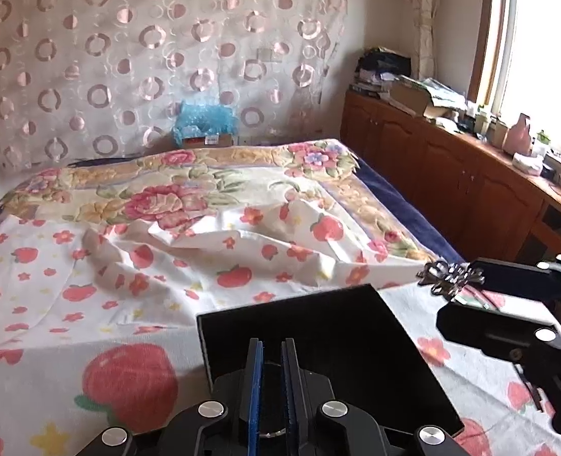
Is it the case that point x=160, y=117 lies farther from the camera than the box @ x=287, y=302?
Yes
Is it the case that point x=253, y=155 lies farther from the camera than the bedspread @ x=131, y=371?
Yes
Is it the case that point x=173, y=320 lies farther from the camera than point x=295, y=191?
No
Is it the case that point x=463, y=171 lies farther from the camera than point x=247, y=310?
Yes
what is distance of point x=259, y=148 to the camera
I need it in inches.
50.5
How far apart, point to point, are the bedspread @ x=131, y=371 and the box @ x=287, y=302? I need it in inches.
5.0
